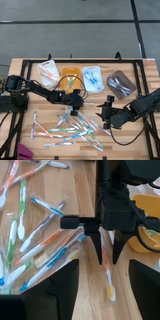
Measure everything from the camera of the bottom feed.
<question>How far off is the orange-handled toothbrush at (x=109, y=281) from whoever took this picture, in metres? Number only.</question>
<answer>0.309</answer>
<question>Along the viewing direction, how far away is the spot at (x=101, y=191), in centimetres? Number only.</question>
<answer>24.0</answer>
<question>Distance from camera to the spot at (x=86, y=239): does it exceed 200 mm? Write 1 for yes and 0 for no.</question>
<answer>1</answer>
